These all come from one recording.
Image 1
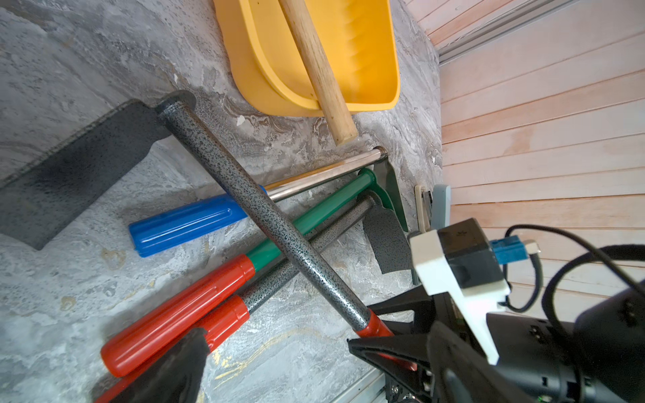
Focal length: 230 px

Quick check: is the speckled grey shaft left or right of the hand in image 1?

left

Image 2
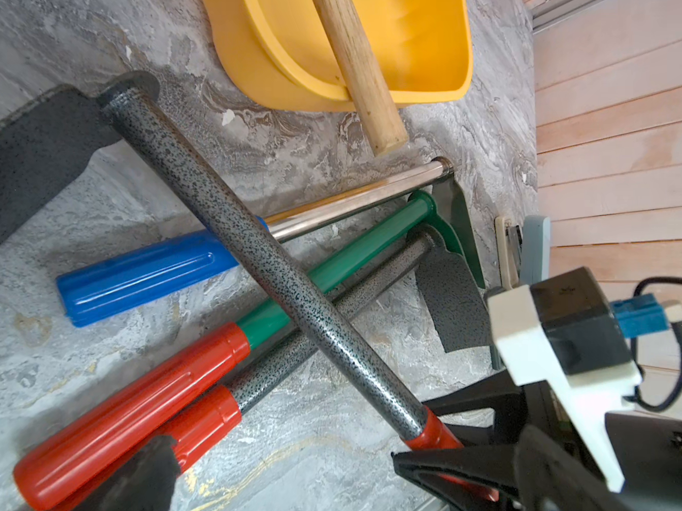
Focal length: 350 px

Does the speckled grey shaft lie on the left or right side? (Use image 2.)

left

